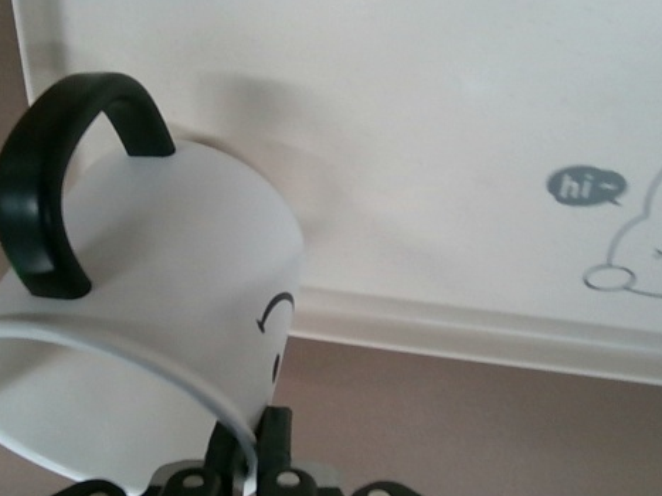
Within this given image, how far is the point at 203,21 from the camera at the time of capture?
177 mm

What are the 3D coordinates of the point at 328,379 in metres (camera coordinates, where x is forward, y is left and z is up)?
(0.265, 0.002, -0.063)

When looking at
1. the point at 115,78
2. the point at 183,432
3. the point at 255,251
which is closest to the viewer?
the point at 115,78

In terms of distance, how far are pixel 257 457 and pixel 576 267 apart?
151mm

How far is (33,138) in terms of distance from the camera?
0.359 ft

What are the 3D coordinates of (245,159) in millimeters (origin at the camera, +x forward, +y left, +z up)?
(202, 32, 33)

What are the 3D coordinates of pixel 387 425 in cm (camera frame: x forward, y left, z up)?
(28.2, -2.8, -9.0)

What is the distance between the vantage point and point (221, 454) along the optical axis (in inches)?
5.15

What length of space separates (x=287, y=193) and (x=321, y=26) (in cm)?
6.2

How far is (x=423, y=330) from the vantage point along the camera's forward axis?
0.795 feet

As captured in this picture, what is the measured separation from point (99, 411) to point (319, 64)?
0.139 metres

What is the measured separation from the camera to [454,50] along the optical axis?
0.181m

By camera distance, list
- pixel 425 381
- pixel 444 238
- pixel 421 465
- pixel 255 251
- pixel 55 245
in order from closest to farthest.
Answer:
pixel 55 245 → pixel 255 251 → pixel 444 238 → pixel 425 381 → pixel 421 465

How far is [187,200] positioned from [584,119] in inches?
5.34

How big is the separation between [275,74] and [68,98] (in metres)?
0.082

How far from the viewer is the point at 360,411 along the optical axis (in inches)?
10.89

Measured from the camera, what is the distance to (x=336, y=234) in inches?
8.61

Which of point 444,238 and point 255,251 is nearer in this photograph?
point 255,251

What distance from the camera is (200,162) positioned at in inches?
6.66

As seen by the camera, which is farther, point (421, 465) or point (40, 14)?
point (421, 465)

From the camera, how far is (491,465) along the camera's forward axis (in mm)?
293

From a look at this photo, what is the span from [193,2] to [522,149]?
0.122m

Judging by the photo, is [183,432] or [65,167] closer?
[65,167]
